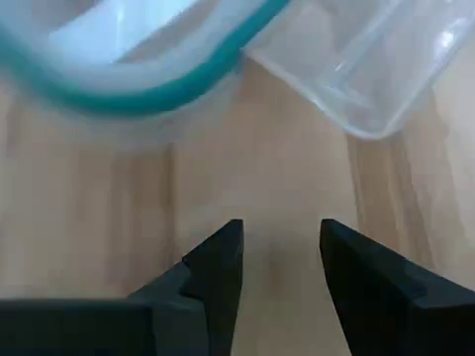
To grasp the container seen at [129, 60], the jaws have to slide left.
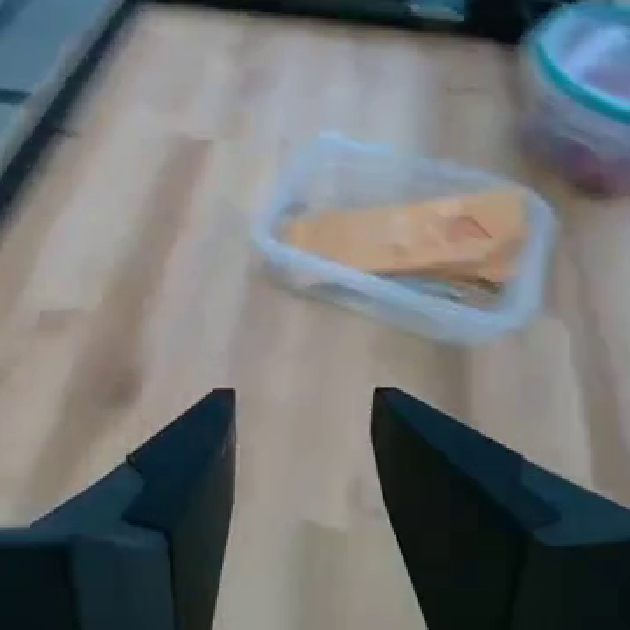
To grasp the container seen at [345, 175], the jaws have to slide right.
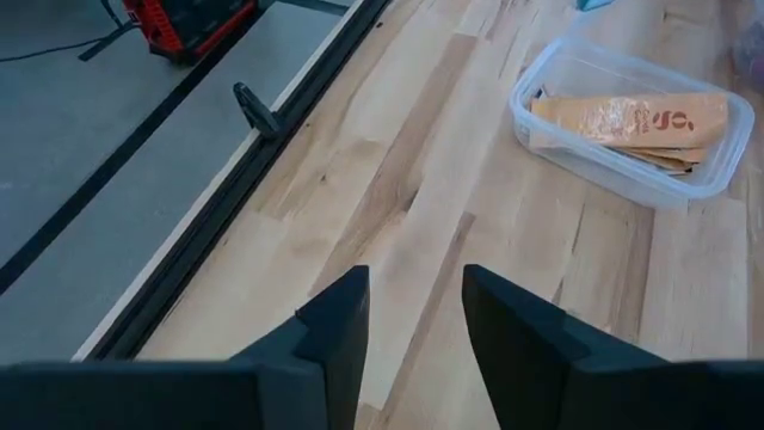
To grasp the container seen at [577, 69], the jaws have to slide right.
